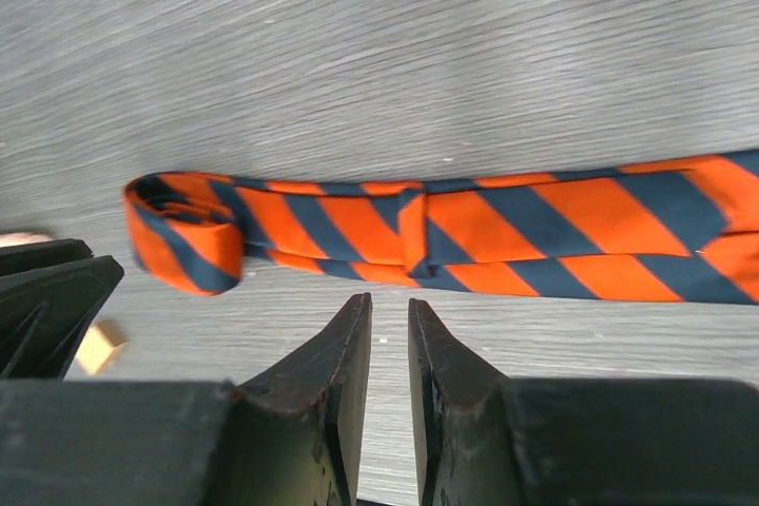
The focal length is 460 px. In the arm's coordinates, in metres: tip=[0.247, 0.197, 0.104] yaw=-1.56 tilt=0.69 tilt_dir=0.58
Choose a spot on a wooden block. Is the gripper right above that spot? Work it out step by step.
Wooden block: pixel (102, 343)
Going straight down, the gripper lands at: (457, 242)
Gap right in the picture ≈ -0.284 m
Gap up in the picture ≈ -0.119 m
Picture right, in the arm's axes = (cos(yaw), sin(yaw)) = (cos(-1.56), sin(-1.56)) = (0.011, -1.000)
Picture up, in the arm's axes = (-sin(yaw), cos(yaw)) = (1.000, 0.011)
Move = gap right × picture right + gap up × picture up = -0.284 × (0.011, -1.000) + (-0.119) × (1.000, 0.011) = (-0.122, 0.283) m
Goal = tip + move = (0.247, 0.197) + (-0.122, 0.283) = (0.125, 0.480) m
Distance to move = √((-0.122)² + 0.283²) = 0.308 m
Lined up (within 0.02 m)? 0.308 ≥ 0.02, so no
